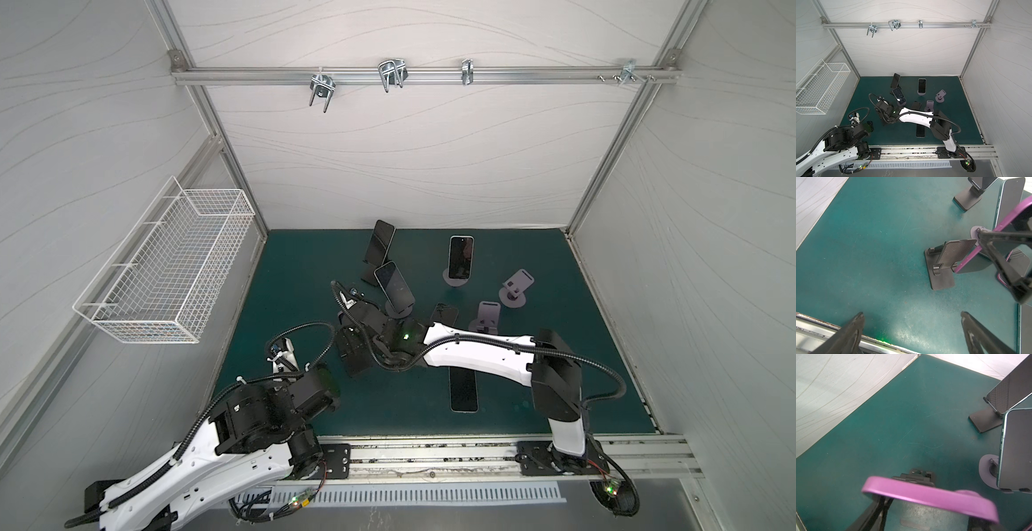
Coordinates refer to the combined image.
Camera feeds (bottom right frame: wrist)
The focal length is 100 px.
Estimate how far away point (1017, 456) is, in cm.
18.2
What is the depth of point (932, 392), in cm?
40.1
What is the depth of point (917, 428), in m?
0.33
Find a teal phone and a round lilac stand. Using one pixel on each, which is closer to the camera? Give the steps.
Teal phone: pixel (1022, 448), depth ≈ 17.9 cm
Round lilac stand: pixel (986, 470), depth ≈ 26.2 cm
Comparison: 17.9 < 26.2
Closer to the camera: teal phone
